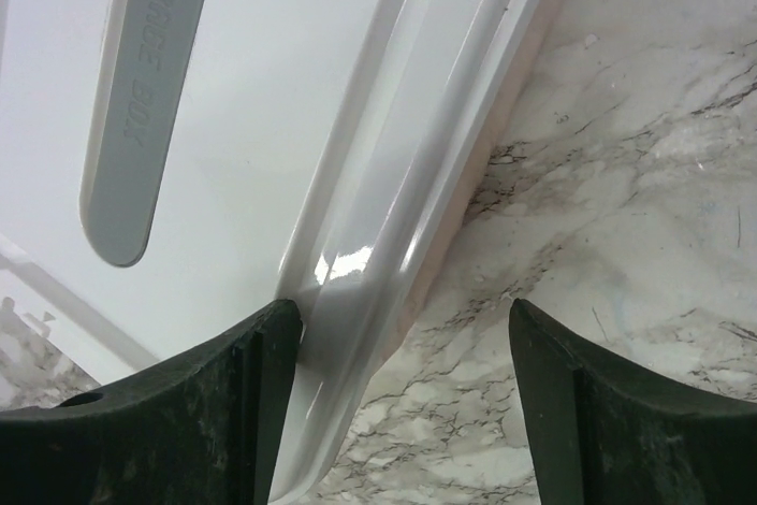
Q: Is the closest approach of the TCP's axis to the white lid within 40 millimetres? Answer in JSON.
A: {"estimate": false}
Q: Estimate how much forward motion is left before the fingertips draw level with the white lid. Answer in millimetres. Roughly is fine. Answer in JSON.
A: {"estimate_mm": 29}
